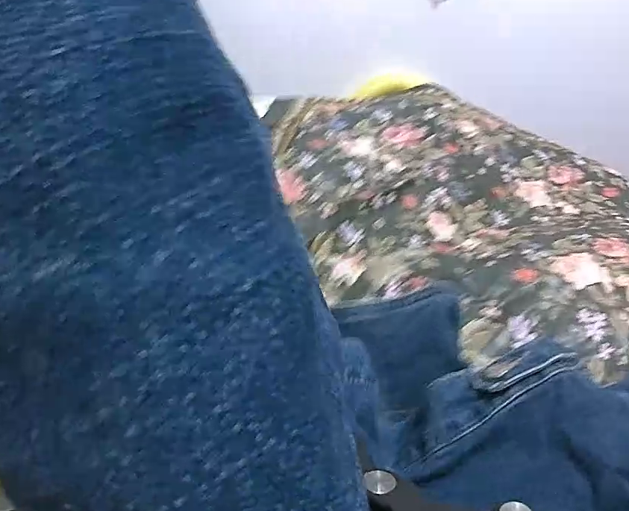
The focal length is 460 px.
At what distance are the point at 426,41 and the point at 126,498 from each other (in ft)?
4.90

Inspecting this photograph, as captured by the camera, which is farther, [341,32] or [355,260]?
[341,32]

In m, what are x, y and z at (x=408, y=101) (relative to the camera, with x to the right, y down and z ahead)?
(0.162, -0.254, 0.725)

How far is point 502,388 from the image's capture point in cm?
24.5

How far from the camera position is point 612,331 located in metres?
0.32

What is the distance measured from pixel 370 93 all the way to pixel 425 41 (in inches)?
10.11

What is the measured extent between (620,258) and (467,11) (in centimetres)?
114.7

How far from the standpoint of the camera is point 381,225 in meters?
0.53

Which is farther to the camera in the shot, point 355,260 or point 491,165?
point 491,165

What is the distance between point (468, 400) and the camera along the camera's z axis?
0.24 meters

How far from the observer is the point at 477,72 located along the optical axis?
1322 mm

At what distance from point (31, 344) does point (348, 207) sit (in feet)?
1.65

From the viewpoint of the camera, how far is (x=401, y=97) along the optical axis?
0.75 m

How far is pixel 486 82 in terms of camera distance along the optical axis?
1.33m

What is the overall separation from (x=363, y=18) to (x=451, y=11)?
0.28m

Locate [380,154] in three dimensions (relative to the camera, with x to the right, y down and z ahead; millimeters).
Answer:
(96, -141, 633)

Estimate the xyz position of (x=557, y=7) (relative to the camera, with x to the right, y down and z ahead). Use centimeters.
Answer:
(79.6, -77.1, 114.2)

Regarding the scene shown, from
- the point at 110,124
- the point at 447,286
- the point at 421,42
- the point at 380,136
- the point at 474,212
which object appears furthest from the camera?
the point at 421,42

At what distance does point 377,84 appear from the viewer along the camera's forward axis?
1.41 meters

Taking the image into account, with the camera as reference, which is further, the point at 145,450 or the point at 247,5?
the point at 247,5

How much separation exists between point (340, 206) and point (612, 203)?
0.43 m

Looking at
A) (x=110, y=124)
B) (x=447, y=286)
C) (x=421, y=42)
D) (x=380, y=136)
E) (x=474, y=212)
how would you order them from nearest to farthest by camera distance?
1. (x=110, y=124)
2. (x=447, y=286)
3. (x=474, y=212)
4. (x=380, y=136)
5. (x=421, y=42)

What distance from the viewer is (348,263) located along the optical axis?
1.376ft
